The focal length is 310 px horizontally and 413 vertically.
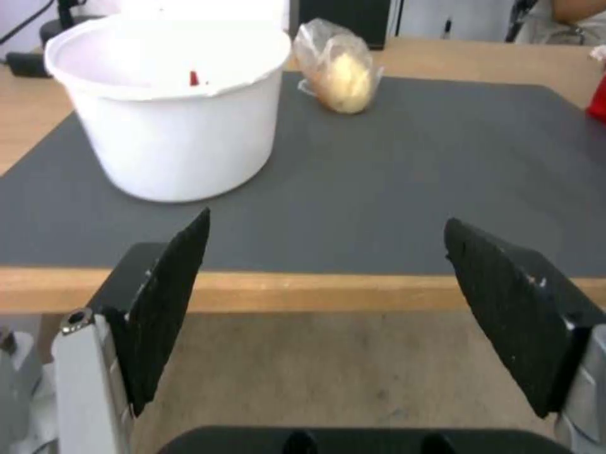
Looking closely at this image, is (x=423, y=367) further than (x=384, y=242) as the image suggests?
Yes

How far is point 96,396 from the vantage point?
61mm

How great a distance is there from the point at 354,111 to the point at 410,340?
0.874 m

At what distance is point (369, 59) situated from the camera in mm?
430

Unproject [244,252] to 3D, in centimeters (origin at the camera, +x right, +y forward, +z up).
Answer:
(-5.0, 26.5, -1.5)

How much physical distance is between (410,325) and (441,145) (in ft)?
2.915

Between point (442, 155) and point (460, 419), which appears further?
point (460, 419)

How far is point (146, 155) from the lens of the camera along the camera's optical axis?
26.2 centimetres

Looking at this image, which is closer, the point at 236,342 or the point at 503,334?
the point at 503,334

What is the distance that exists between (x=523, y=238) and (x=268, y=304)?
24.7 cm

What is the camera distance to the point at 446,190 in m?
0.339

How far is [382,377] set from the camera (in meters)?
1.032

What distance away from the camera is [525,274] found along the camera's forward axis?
8.2cm

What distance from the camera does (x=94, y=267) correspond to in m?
0.245

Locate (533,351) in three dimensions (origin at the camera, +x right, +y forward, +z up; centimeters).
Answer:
(6.1, 8.1, -2.4)

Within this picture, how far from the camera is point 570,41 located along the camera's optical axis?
1772 millimetres

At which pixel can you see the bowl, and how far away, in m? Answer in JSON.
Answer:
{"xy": [165, 108], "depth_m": 0.236}

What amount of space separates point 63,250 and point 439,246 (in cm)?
32.5
